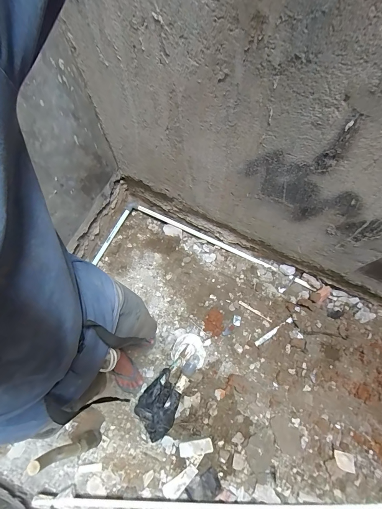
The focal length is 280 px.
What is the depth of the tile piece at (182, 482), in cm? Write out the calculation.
Endpoints: (195, 467), (165, 497)
Physical size ≈ 18.3 cm
Size in pixels = √((195 − 165)² + (497 − 467)²) = 42 px
Depth = focal length × physical size ÷ size in pixels = 280 × 18.3 ÷ 42 = 122.0 cm
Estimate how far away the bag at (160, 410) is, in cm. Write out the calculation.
Endpoints: (169, 367), (152, 442)
Physical size ≈ 34.5 cm
Size in pixels = √((169 − 152)² + (442 − 367)²) = 77 px
Depth = focal length × physical size ÷ size in pixels = 280 × 34.5 ÷ 77 = 125.5 cm
